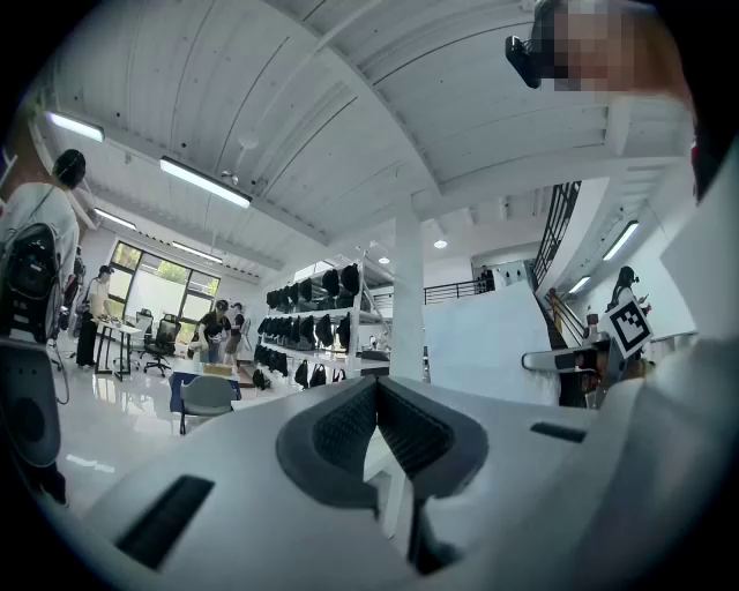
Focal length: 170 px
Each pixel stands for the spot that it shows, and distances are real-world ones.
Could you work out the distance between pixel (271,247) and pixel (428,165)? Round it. That's roughly 3.3 meters.
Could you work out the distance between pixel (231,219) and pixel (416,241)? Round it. That's roughly 3.1 meters.
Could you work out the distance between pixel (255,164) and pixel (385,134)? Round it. That's roughly 1.4 meters.
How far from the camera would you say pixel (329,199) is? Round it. I'd estimate 2.1 meters.
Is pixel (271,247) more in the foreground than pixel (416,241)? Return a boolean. false
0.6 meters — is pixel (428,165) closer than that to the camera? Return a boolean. false
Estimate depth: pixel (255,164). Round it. Roughly 1.5 meters from the viewpoint.
